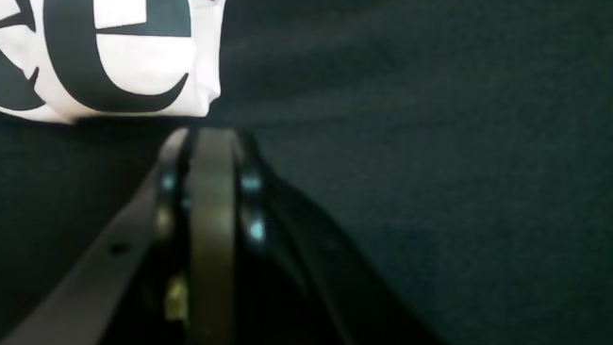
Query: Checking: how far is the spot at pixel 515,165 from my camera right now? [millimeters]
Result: 165 mm
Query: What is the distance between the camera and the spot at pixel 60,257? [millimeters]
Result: 199 mm
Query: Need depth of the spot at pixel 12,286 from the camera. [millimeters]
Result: 206 mm
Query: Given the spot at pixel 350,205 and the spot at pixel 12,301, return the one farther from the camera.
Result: The spot at pixel 12,301
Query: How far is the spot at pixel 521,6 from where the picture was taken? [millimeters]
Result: 160 mm
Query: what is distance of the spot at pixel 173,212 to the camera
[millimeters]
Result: 90 mm
